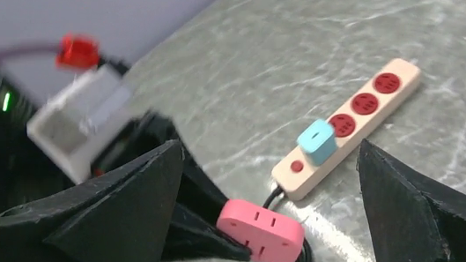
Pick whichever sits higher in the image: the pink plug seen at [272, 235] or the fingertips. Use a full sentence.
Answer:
In the image, the fingertips appear higher than the pink plug seen at [272, 235].
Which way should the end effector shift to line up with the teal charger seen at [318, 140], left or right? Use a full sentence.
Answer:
To reach the teal charger seen at [318, 140], the hand has to go right.
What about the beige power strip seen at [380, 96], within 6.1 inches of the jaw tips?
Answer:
No.
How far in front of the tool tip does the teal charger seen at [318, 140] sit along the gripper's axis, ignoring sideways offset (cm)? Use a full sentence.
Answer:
To be level with the teal charger seen at [318, 140], the gripper must still advance 14.4 centimeters.
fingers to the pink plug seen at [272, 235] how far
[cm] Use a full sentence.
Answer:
The separation between the fingertips and the pink plug seen at [272, 235] measures 12.1 centimeters.
